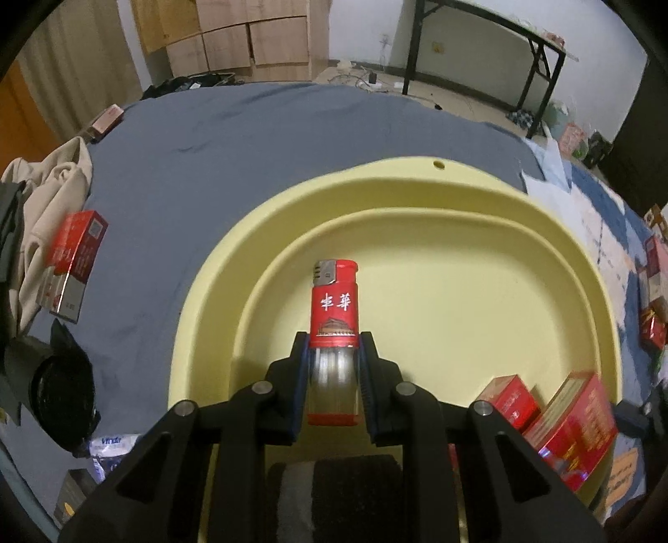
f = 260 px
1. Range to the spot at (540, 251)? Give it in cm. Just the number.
12.2
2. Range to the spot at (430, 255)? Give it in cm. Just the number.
13.8
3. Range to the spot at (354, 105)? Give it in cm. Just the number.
21.0
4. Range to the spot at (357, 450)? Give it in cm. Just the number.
10.0
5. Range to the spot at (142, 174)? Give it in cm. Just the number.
17.3
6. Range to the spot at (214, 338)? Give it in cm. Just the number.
9.6
